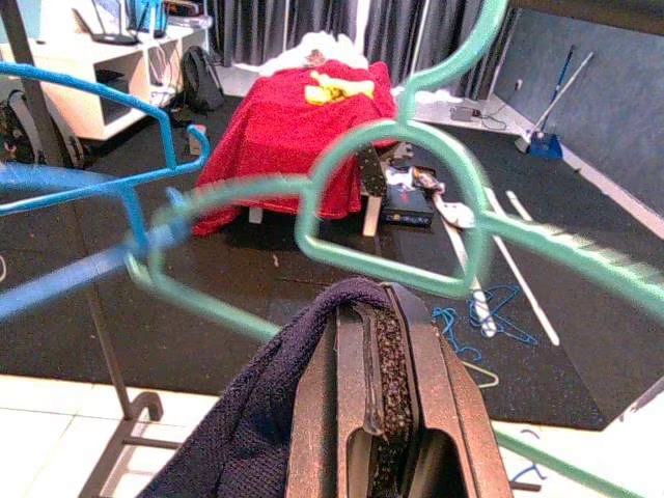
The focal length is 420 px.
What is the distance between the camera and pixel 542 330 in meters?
1.30

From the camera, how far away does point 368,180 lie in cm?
123.0

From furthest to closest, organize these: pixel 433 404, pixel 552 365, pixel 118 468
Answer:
1. pixel 552 365
2. pixel 118 468
3. pixel 433 404

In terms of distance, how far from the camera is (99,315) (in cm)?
66.7

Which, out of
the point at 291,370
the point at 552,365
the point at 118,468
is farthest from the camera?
the point at 552,365

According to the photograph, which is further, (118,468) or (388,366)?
(118,468)

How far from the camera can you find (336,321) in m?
0.09

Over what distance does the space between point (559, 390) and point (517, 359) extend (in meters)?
0.13

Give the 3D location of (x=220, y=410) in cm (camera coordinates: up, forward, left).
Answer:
(-4.4, 11.0, 2.9)

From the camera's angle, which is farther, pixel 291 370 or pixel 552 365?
pixel 552 365

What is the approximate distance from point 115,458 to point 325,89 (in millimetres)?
1186

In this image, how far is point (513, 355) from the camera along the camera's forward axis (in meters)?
1.19

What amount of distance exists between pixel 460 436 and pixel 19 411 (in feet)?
3.72

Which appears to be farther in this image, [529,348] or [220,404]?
[529,348]

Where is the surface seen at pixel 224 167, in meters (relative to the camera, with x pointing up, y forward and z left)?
(0.246, 1.353, 0.345)

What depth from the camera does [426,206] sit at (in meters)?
1.74

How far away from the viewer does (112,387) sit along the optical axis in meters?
0.96

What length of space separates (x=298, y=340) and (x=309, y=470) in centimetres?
4.0

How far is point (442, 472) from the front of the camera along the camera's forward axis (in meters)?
0.07

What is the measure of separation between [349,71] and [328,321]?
1605 mm

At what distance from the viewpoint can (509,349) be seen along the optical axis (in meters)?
1.21

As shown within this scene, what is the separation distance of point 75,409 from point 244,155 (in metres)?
0.79

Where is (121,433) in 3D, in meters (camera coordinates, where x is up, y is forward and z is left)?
(-0.359, 0.794, 0.398)
